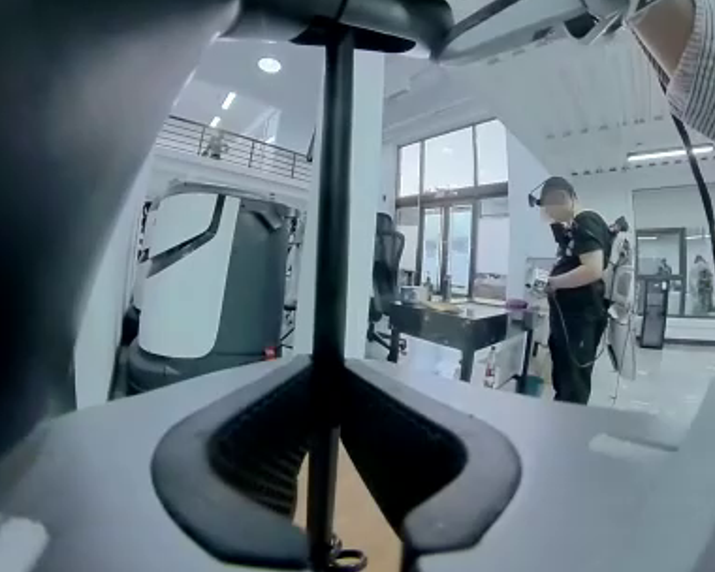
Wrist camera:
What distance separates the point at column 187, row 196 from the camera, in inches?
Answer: 43.4 in
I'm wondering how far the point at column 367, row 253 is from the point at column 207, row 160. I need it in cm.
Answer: 582.5 cm
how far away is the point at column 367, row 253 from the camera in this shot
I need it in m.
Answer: 1.157 m
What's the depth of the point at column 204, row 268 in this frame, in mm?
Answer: 1165 mm
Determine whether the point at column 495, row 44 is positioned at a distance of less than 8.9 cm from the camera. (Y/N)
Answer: N
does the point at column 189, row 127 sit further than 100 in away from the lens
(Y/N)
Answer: Y
